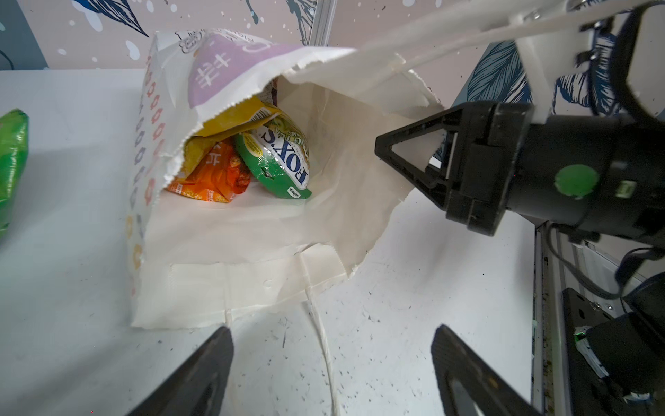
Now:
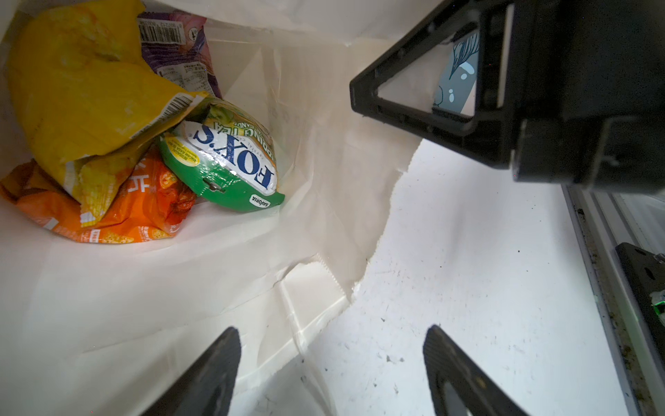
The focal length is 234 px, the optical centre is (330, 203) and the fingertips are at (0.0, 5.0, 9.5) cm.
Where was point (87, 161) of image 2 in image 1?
[193, 138]
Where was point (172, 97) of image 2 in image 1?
[258, 110]
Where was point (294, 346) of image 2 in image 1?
[305, 294]
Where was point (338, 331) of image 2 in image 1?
[337, 293]
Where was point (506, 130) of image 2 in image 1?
[448, 191]
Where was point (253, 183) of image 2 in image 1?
[293, 178]
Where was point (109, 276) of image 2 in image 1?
[184, 218]
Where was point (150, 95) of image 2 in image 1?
[246, 106]
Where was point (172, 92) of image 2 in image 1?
[258, 106]
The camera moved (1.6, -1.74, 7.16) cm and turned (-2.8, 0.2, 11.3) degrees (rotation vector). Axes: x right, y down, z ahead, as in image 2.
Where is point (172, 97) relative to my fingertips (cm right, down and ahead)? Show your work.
Same point in image 1: (258, 110)
Lens distortion: small
Corrected for the turn = (258, 110) rotated by (2.8, -0.2, -11.3) degrees = (237, 113)
Disparity in x = 237 − 172 = 65 px
Pixels from centre = 237 − 330 = -93 px
Depth = (focal length × move right − pixels from centre × move ahead) ÷ disparity = (234 × 1.6 − (-93) × 7.16) ÷ 65 = (374.4 − (-665.88)) ÷ 65 = 1040.28 ÷ 65 = 16.0 cm
Right of the camera ≈ -10.8 cm
Down from the camera ≈ -6.8 cm
From the fingertips = (right, down, depth) − fingertips = (-10.8, -6.8, 16.0) − (0.0, 5.0, 9.5) = (-10.8, -11.8, 6.5) cm
Would closing now pinch that exact spot? no
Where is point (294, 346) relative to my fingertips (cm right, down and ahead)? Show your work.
Same point in image 1: (305, 294)
Lens distortion: small
Corrected for the turn = (305, 294) rotated by (2.8, -0.2, -11.3) degrees = (322, 284)
Disparity in y = 284 − 346 = -62 px
Pixels from centre = 284 − 203 = 81 px
Depth = (focal length × move down − pixels from centre × move ahead) ÷ disparity = (234 × (-1.74) − 81 × 7.16) ÷ (-62) = (-407.16 − 579.96) ÷ (-62) = -987.12 ÷ (-62) = 15.9 cm
Right of the camera ≈ -2.4 cm
Down from the camera ≈ 9.1 cm
From the fingertips = (right, down, depth) − fingertips = (-2.4, 9.1, 15.9) − (0.0, 5.0, 9.5) = (-2.4, 4.1, 6.4) cm
Would closing now pinch that exact spot? no
